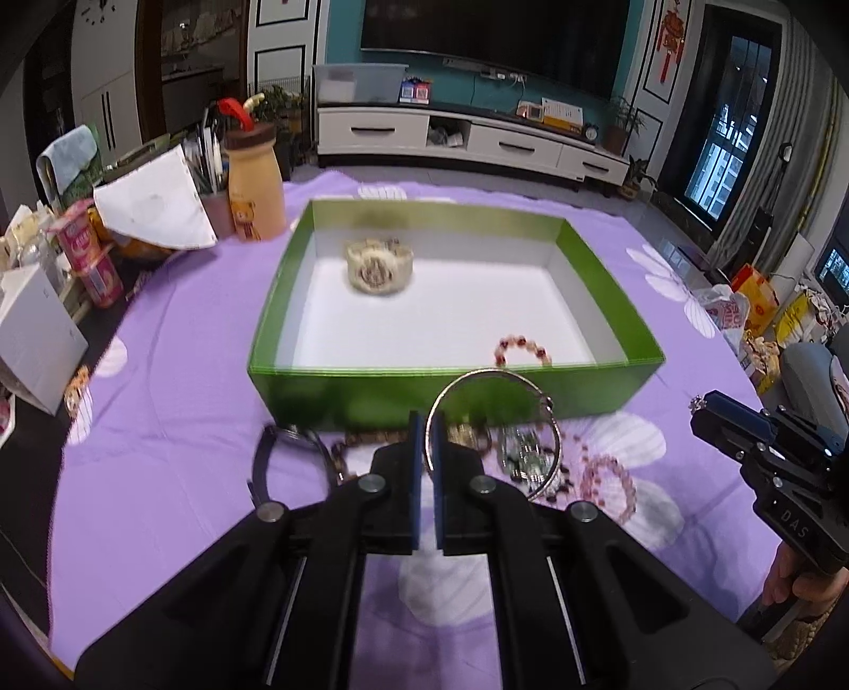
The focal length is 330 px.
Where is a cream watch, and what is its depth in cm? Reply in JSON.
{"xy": [380, 266], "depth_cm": 28.8}
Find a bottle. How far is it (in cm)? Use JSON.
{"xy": [255, 186], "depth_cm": 30.7}
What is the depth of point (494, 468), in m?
0.207
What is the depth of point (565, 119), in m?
1.720
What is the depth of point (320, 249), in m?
0.328
